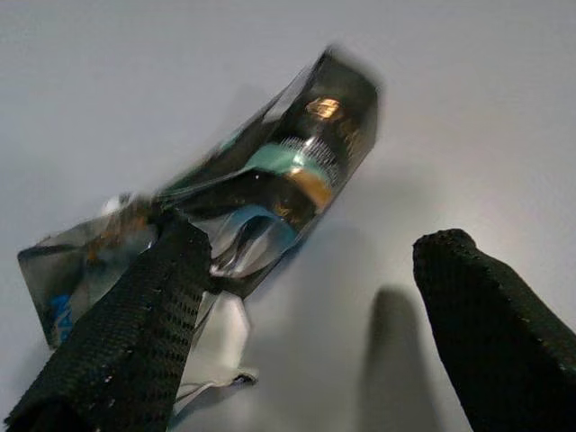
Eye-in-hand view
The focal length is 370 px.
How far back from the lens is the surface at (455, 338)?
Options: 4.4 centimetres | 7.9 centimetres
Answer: 7.9 centimetres
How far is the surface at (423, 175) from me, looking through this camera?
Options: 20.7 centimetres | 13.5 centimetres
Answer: 13.5 centimetres
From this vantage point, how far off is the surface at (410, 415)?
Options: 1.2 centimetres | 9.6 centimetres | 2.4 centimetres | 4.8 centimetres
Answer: 9.6 centimetres
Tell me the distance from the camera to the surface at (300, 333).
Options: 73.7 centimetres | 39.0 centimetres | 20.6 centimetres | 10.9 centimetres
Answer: 10.9 centimetres
